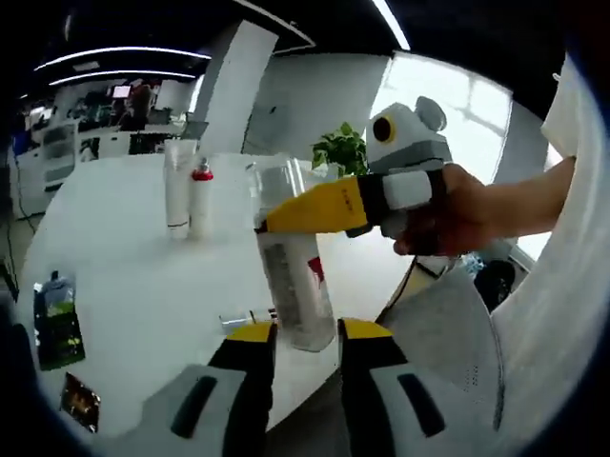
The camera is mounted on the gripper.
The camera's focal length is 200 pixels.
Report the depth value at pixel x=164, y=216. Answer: ~37.0 cm
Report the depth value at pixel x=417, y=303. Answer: ~27.5 cm
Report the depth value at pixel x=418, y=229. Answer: ~17.1 cm
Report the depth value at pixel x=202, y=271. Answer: ~28.6 cm
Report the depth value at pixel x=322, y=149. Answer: ~109.1 cm
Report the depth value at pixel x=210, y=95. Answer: ~202.8 cm
